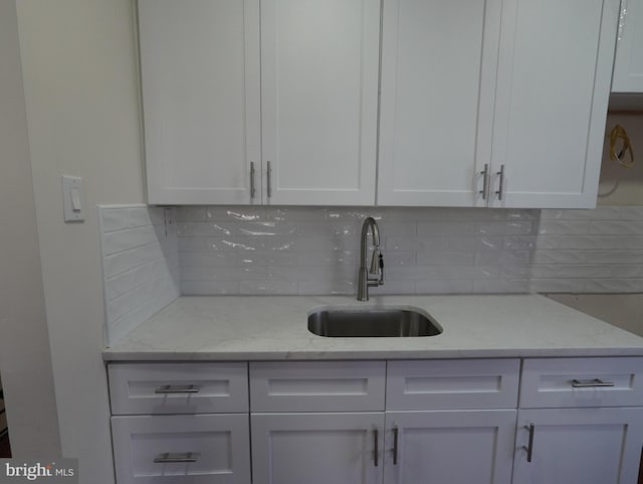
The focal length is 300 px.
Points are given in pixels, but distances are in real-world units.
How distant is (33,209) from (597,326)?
1.83 meters

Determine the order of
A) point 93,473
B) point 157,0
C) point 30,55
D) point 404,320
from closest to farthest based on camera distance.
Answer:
point 30,55
point 93,473
point 157,0
point 404,320

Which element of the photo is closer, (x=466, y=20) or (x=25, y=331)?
(x=25, y=331)

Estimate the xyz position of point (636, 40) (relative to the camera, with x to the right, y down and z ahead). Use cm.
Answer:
(121, -77, 115)

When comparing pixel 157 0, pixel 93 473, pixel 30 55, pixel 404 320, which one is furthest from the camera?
pixel 404 320

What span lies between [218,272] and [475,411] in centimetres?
123

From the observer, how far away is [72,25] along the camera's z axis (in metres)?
0.81

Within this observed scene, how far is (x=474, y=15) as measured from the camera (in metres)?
1.12

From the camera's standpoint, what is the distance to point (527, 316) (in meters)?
1.26

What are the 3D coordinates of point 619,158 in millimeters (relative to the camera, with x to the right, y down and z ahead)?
(1509, -422, 1516)

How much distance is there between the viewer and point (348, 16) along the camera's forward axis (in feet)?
3.63

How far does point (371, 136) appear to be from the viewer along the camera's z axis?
1173 mm

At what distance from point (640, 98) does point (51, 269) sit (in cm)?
218

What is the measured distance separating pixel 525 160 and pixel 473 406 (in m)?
0.96

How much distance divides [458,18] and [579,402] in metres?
1.44

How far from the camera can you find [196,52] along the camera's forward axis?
111cm

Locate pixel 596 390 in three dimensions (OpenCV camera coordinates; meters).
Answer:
(0.93, 0.50, 1.01)

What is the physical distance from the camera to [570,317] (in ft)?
4.11

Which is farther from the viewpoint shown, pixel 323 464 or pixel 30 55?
pixel 323 464

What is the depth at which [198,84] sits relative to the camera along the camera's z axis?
1.12m

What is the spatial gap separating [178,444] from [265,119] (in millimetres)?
1182

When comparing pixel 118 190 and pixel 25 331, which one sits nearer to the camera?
pixel 25 331

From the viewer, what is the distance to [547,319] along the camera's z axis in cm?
123
